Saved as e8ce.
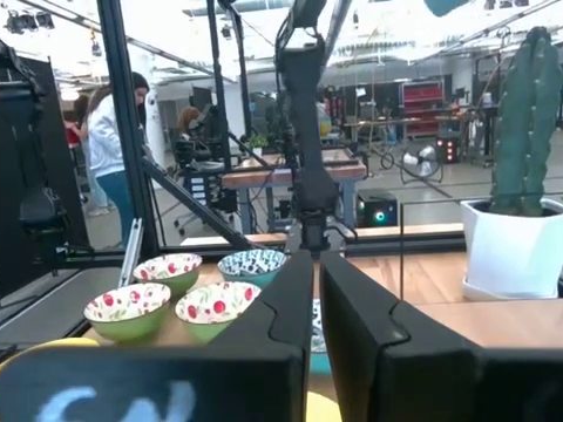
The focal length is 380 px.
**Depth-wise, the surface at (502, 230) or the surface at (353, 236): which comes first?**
surface at (502, 230)

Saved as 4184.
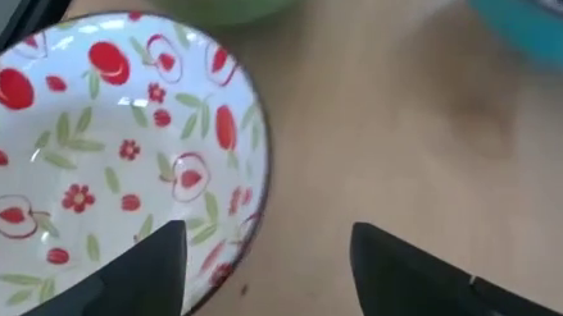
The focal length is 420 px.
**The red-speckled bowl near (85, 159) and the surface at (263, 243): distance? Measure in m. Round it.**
0.09

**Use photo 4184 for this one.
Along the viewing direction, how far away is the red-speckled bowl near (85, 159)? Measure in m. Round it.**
0.18

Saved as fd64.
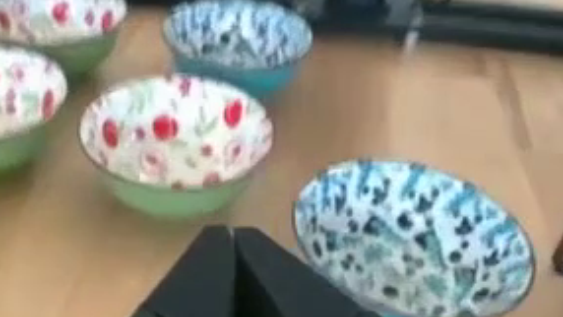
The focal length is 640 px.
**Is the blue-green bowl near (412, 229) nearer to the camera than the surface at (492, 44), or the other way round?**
blue-green bowl near (412, 229)

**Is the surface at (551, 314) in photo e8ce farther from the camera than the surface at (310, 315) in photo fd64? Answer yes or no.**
Yes.

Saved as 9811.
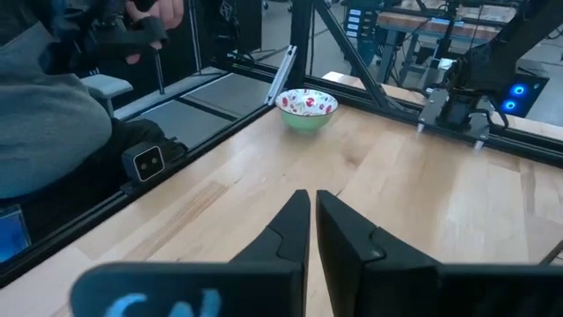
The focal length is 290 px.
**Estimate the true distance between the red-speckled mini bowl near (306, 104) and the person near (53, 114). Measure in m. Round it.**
0.47

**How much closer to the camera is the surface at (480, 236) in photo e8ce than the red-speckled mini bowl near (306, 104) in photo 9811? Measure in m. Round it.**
0.15

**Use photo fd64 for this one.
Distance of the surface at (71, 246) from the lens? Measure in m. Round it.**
0.38

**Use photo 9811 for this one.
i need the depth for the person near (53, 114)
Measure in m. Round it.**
0.41

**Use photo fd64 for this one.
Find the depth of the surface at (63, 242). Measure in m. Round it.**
0.38

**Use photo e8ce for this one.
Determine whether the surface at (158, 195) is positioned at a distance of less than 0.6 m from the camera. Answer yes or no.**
No.

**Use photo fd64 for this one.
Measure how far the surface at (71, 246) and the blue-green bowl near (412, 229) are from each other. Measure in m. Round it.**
0.20

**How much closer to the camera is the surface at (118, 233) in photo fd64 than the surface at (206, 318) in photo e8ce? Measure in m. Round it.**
0.16

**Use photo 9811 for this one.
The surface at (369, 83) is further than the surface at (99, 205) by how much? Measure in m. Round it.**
0.31

